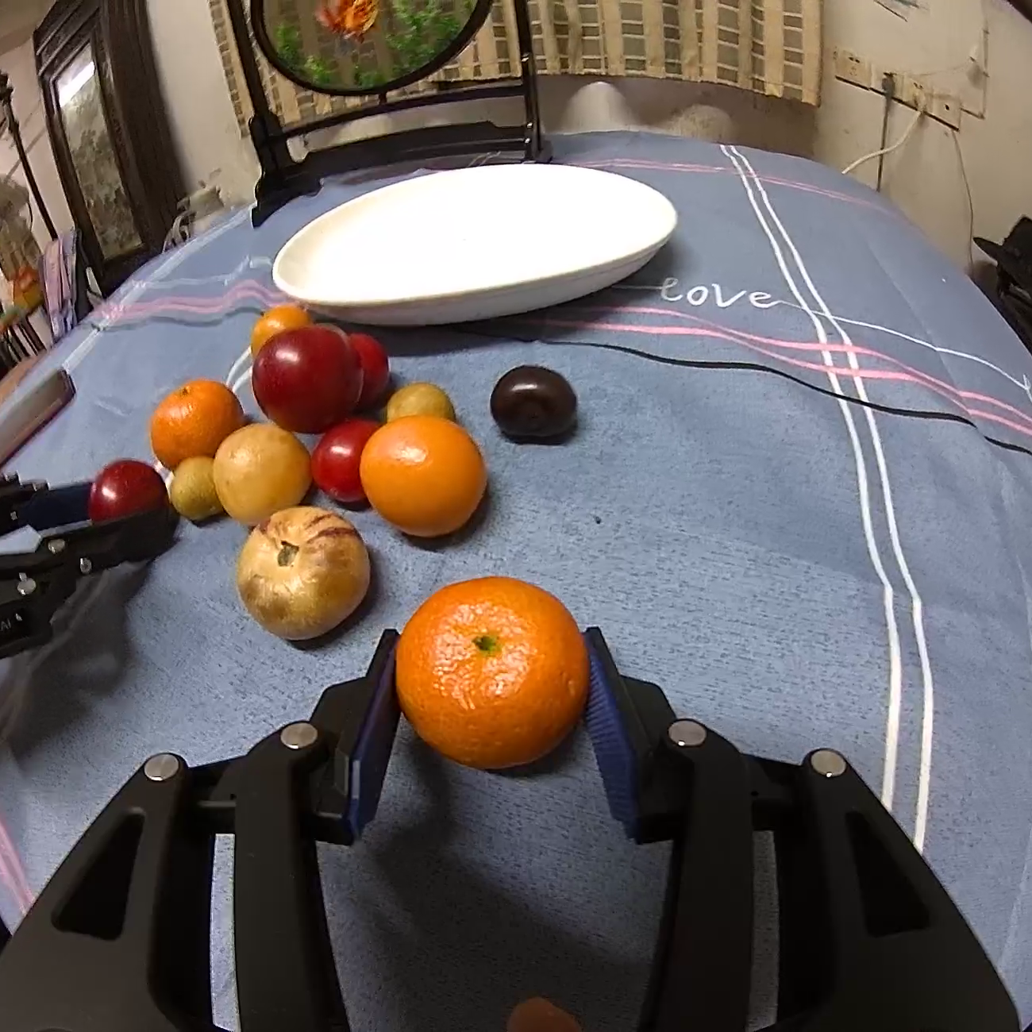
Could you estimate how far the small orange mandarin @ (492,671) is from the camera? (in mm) Its depth is about 93 mm.
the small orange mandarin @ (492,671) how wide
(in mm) That'd be about 41 mm.
